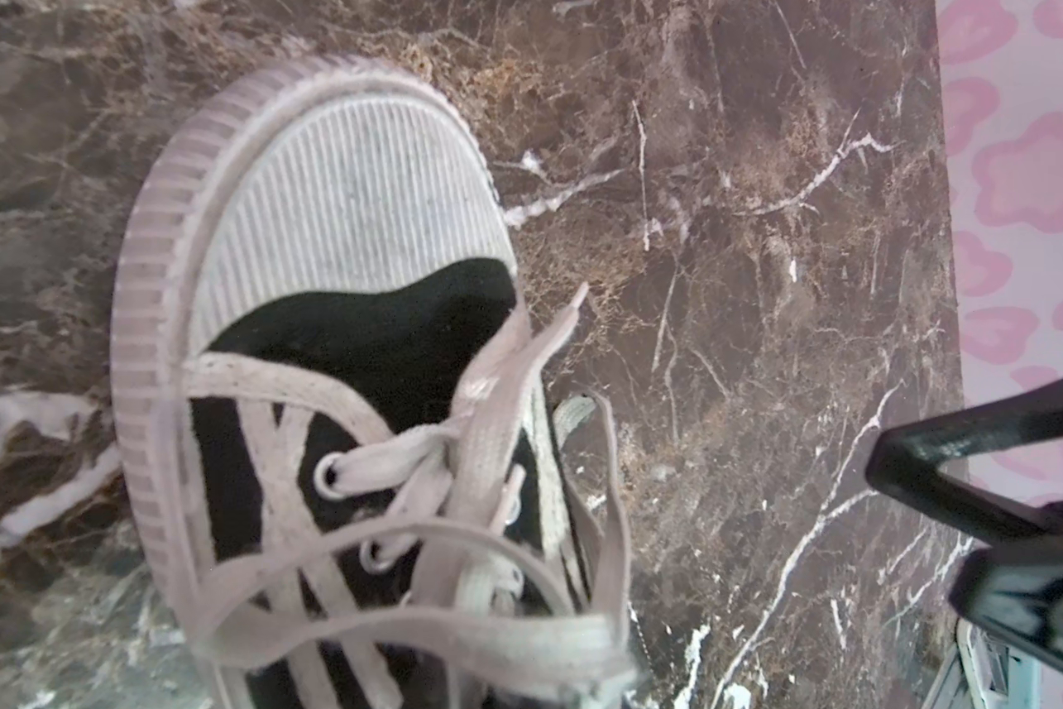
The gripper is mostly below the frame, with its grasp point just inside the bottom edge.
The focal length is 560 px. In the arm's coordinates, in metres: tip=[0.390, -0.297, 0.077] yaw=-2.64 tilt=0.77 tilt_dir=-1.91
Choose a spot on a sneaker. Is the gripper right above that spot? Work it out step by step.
Sneaker: at (364, 524)
Where the gripper would land: (461, 692)
Error right in the picture ≈ -0.008 m
Error up in the picture ≈ 0.024 m
Picture right, in the arm's axes = (cos(yaw), sin(yaw)) = (cos(-2.64), sin(-2.64)) = (-0.877, -0.481)
Picture up, in the arm's axes = (-sin(yaw), cos(yaw)) = (0.481, -0.877)
Move = error right · picture right + error up · picture up = -0.008 · (-0.877, -0.481) + 0.024 · (0.481, -0.877) = (0.019, -0.017) m
New position = tip + move = (0.390, -0.297) + (0.019, -0.017) = (0.409, -0.314) m
Length of the move = √(0.019² + (-0.017)²) = 0.025 m
Lined up (within 0.02 m)? 0.025 ≥ 0.02, so no
